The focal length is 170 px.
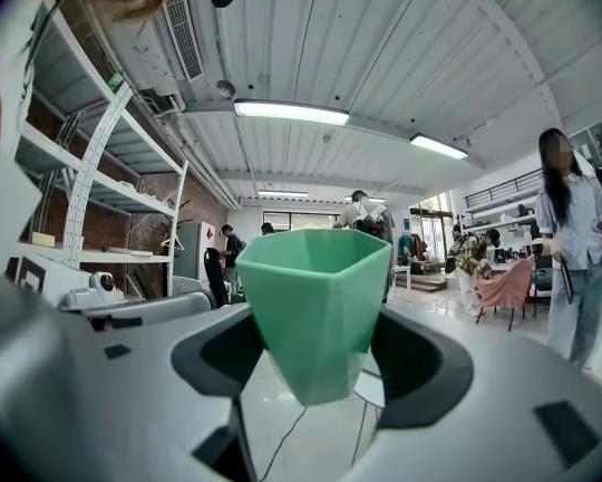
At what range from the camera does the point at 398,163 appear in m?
2.96

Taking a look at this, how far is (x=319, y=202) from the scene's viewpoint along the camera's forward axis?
5.23 metres

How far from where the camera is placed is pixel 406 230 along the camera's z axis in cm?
554.7

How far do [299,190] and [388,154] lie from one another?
2529 millimetres

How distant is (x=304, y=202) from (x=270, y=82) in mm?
3857

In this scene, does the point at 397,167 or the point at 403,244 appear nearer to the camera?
the point at 397,167

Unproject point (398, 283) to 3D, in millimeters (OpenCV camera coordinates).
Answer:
(3115, 1451, 4899)

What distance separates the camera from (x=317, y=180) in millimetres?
3801

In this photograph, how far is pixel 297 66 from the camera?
1.20 meters

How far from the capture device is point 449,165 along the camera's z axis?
2.67 metres

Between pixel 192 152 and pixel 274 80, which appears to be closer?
pixel 274 80

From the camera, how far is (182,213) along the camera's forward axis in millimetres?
2618

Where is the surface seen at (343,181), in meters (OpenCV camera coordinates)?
(1.058, -1.473, 3.894)

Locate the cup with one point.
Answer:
[313, 305]

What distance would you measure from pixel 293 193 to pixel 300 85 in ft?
8.55

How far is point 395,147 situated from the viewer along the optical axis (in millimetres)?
2455

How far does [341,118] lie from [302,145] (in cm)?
123.7

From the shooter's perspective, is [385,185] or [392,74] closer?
[392,74]
